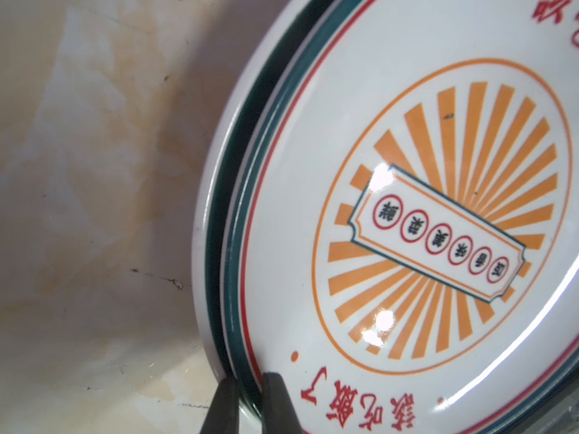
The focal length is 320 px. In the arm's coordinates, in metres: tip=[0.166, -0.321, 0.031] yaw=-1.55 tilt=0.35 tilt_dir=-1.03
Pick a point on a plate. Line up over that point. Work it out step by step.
Plate: pixel (458, 177)
Where the gripper would land: (223, 348)
Offset right in the picture ≈ 0.081 m
Offset up in the picture ≈ 0.055 m
Picture right, in the arm's axes = (cos(yaw), sin(yaw)) = (cos(-1.55), sin(-1.55)) = (0.021, -1.000)
Picture up, in the arm's axes = (-sin(yaw), cos(yaw)) = (1.000, 0.021)
Move = offset right × picture right + offset up × picture up = 0.081 × (0.021, -1.000) + 0.055 × (1.000, 0.021) = (0.057, -0.080) m
Goal = tip + move = (0.166, -0.321) + (0.057, -0.080) = (0.223, -0.401) m
Distance to move = √(0.057² + (-0.080)²) = 0.098 m
Lined up already (within 0.02 m)? 0.098 ≥ 0.02, so no
